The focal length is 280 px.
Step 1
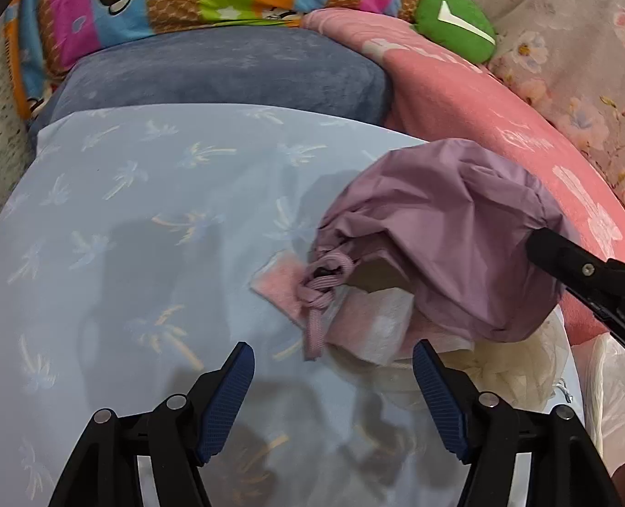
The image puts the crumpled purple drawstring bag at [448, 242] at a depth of 13.3 cm.
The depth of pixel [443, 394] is 7.6 cm.
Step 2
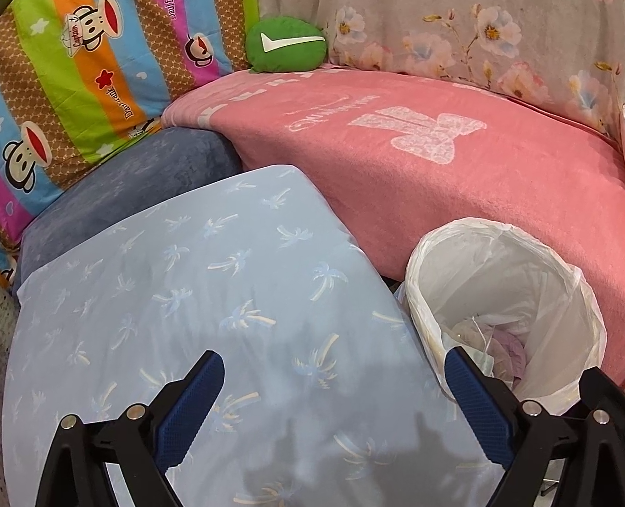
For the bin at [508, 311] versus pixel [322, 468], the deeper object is the bin at [508, 311].
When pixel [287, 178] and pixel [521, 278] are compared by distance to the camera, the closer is pixel [521, 278].
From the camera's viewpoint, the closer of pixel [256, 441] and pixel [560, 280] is pixel [256, 441].
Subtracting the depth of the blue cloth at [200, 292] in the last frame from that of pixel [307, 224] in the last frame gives 6.1 cm.
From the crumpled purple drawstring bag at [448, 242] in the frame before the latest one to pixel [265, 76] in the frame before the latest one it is 46.2 cm.
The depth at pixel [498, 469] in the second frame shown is 13.9 cm.
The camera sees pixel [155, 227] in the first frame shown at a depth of 19.3 cm.
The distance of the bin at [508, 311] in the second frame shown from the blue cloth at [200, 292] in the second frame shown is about 44.3 cm.
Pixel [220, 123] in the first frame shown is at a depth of 27.9 cm.
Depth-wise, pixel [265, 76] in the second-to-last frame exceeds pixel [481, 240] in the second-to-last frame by 30.5 cm.
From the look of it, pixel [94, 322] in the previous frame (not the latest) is 14.5 cm from the camera.
